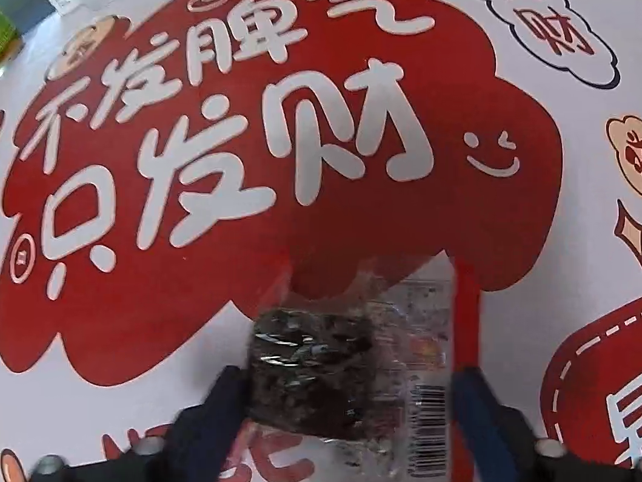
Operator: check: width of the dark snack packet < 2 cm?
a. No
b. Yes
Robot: a. No
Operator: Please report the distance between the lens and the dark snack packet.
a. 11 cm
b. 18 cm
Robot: a. 11 cm
